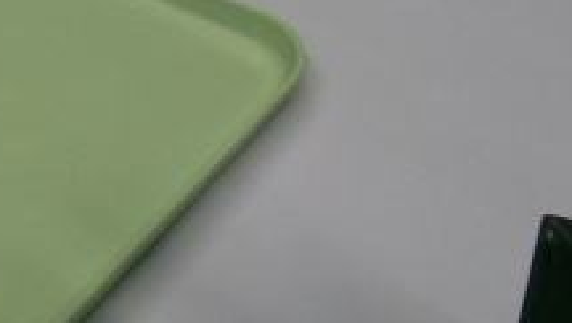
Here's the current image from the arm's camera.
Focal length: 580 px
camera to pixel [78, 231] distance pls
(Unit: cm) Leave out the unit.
17.3

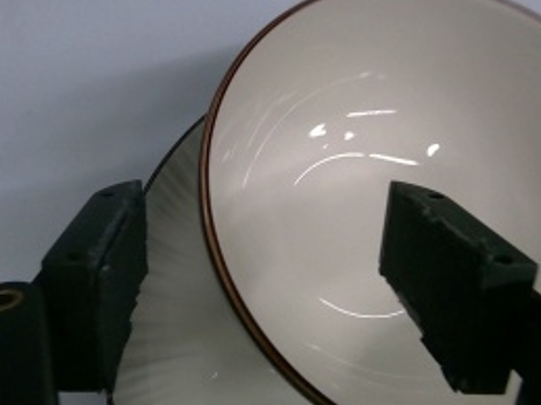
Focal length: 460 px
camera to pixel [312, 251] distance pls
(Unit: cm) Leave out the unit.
16.9

